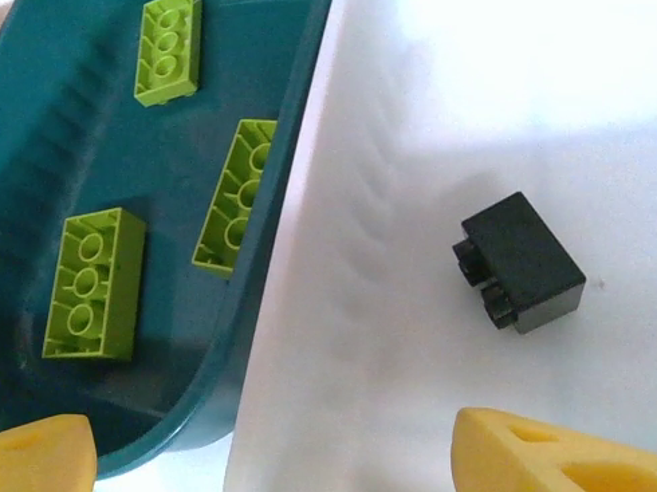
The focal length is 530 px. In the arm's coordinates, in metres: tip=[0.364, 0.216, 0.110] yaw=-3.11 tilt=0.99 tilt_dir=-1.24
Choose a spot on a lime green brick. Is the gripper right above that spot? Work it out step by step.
Lime green brick: at (95, 283)
Spot straight below the gripper: (389, 469)
Gap right in the image ~ -0.115 m
Gap up in the image ~ 0.078 m
Image right, in the arm's axes = (cos(yaw), sin(yaw)) = (cos(-3.11), sin(-3.11)) = (-1.000, -0.032)
Image up, in the arm's axes = (-sin(yaw), cos(yaw)) = (0.032, -1.000)
Move = gap right * image right + gap up * image up = -0.115 * (-1.000, -0.032) + 0.078 * (0.032, -1.000) = (0.117, -0.074) m
Goal = tip + move = (0.364, 0.216) + (0.117, -0.074) = (0.481, 0.142) m
Length of the move = sqrt(0.117**2 + (-0.074)**2) = 0.138 m
Lined up (within 0.02 m)? 0.138 >= 0.02, so no
